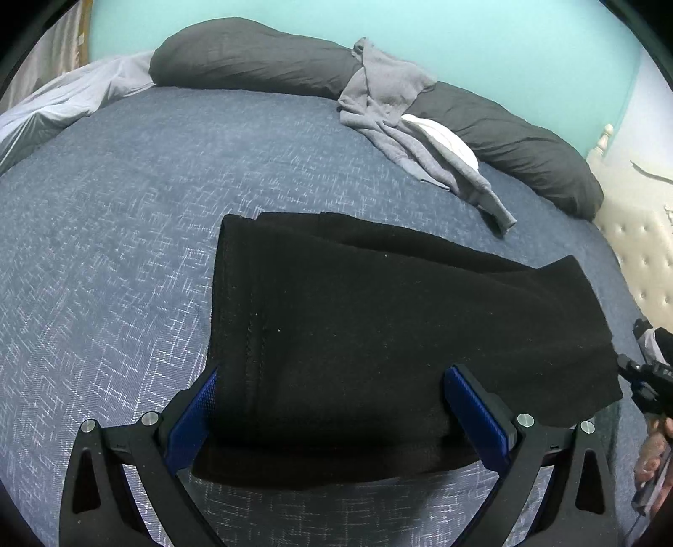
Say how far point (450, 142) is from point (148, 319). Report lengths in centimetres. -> Around 61.9 centimetres
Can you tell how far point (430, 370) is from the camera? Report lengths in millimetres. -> Around 117 millimetres
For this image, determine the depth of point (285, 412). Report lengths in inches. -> Around 3.7 inches
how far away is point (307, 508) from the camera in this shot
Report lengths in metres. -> Around 0.100 metres
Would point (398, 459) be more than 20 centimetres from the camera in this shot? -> No
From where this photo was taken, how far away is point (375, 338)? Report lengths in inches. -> Around 5.0 inches
